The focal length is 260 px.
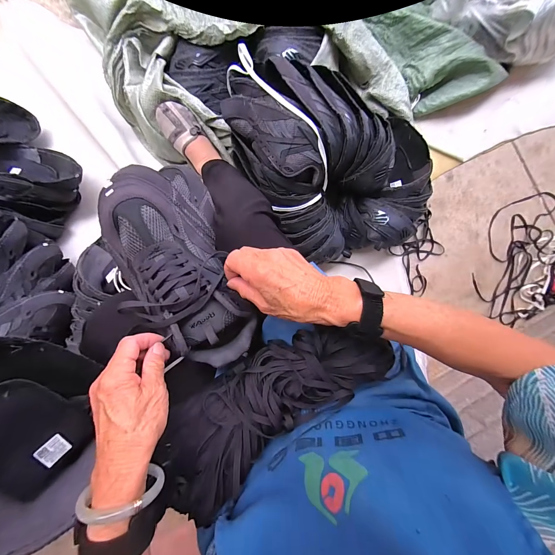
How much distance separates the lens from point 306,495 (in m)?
0.234

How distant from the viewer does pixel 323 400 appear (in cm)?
33.1

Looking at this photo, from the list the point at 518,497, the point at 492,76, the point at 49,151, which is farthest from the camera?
the point at 492,76

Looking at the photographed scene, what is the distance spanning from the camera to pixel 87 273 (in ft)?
1.764

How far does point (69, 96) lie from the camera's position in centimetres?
66.0

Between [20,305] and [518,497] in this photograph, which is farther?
[20,305]

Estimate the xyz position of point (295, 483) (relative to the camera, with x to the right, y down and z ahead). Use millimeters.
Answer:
(17, 194, 249)

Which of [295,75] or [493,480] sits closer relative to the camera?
[493,480]

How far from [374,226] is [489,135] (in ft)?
1.899

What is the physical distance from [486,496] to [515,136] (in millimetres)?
1094

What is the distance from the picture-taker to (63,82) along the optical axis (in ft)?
2.195

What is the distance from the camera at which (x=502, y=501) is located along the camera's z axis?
18.6 centimetres

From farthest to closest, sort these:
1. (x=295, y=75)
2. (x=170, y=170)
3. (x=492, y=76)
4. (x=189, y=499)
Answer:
1. (x=492, y=76)
2. (x=295, y=75)
3. (x=170, y=170)
4. (x=189, y=499)

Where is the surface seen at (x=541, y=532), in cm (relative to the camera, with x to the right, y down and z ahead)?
(16.4, 15.9, 16.5)

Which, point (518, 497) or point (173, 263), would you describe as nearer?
point (518, 497)

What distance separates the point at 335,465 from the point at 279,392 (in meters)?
0.110

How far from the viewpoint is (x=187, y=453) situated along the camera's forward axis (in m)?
0.318

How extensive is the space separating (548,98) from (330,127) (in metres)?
0.901

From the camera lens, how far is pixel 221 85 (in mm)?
629

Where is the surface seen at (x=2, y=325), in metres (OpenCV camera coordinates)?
(-0.565, 0.098, 0.544)

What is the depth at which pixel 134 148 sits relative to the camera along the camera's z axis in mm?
699

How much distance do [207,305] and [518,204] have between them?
104.3 cm

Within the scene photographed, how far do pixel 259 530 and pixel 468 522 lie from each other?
0.161 meters
